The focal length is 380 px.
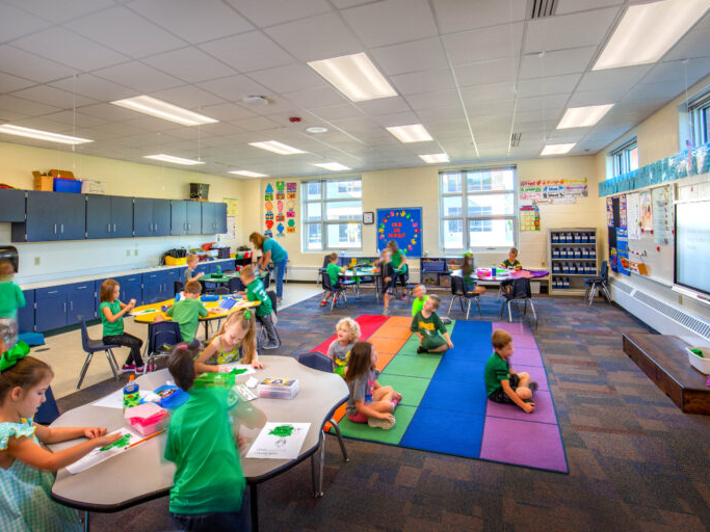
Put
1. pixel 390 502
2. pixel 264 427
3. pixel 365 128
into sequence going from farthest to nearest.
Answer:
1. pixel 365 128
2. pixel 390 502
3. pixel 264 427

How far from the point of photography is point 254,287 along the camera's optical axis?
5131mm

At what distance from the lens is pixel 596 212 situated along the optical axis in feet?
29.0

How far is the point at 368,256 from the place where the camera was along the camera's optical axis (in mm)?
11087

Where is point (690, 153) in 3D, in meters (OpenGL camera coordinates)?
(3.99, 1.34, -4.44)

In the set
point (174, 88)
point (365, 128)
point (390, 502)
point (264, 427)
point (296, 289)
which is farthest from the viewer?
point (296, 289)

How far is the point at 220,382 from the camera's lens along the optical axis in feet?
7.99

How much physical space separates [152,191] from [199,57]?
6526 millimetres

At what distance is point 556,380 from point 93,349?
503cm

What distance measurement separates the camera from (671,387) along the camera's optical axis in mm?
3483

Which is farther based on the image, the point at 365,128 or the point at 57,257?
the point at 57,257

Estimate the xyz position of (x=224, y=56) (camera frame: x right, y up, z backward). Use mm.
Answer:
(-1198, 1922, -3539)

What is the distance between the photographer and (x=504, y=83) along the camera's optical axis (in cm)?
429

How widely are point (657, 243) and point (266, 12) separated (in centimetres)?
597

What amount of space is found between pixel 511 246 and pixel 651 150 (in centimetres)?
432

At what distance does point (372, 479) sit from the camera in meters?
2.54

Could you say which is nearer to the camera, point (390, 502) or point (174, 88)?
point (390, 502)

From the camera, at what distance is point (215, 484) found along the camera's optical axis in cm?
146

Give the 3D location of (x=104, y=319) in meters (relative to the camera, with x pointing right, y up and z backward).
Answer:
(-2.86, -0.61, -4.45)

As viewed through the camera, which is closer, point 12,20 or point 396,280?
point 12,20

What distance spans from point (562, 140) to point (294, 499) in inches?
301

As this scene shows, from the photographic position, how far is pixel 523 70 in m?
3.93

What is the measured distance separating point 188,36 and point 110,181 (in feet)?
20.6
